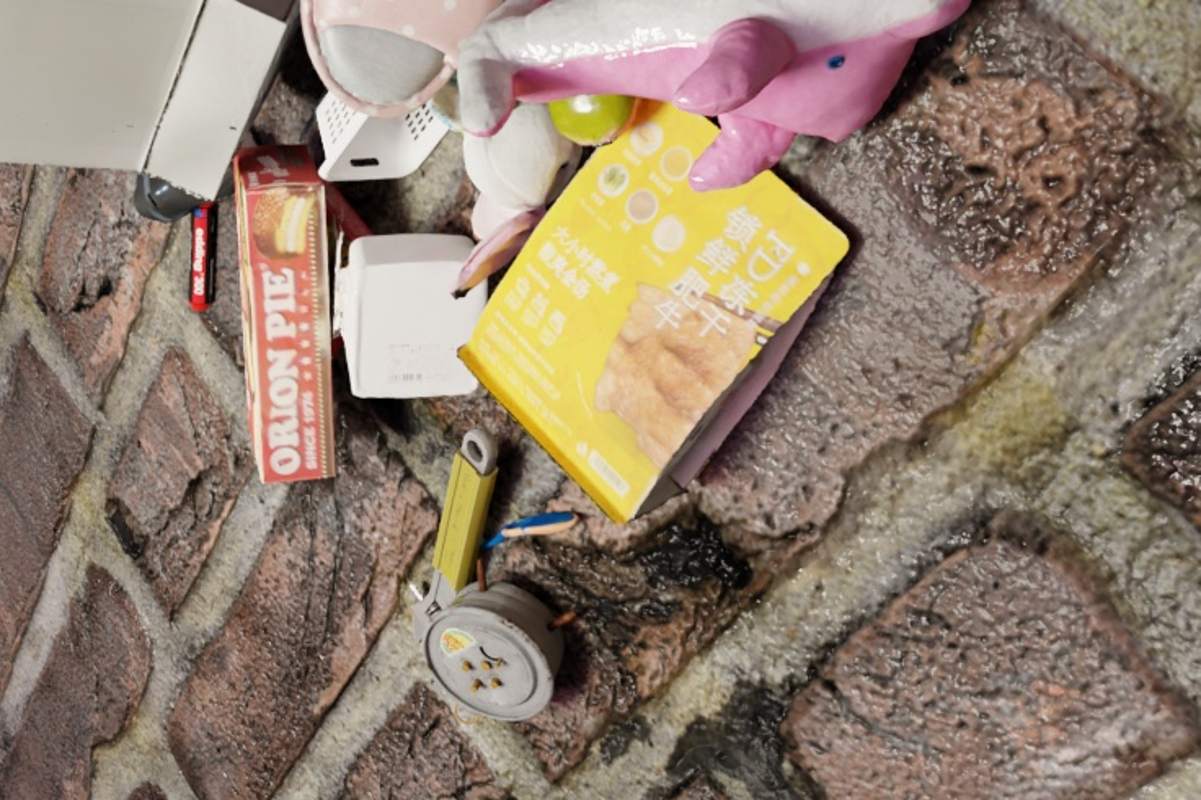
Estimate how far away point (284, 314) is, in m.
1.101
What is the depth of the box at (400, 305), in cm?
108.8
